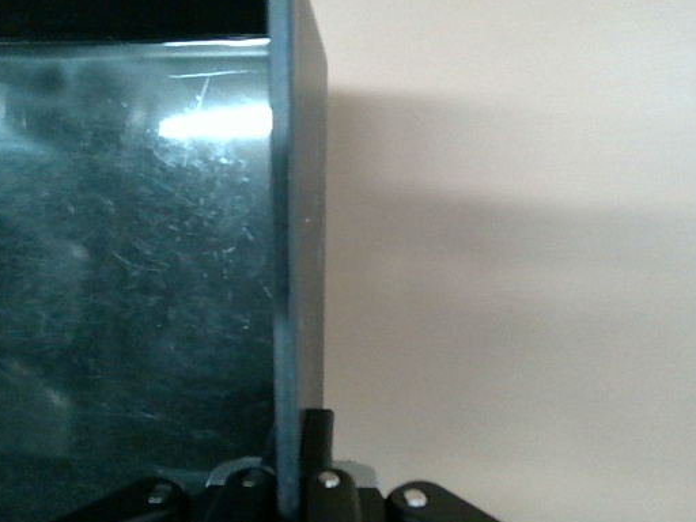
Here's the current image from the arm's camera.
What is the depth value of the wall near (475, 195)?
280 mm
For this image, determine the depth of the surface at (524, 318).
297 mm
Which is at a greater distance from the camera, the surface at (518, 450) or the surface at (464, 155)?
The surface at (518, 450)
the surface at (336, 333) further than 100 mm from cam
Yep
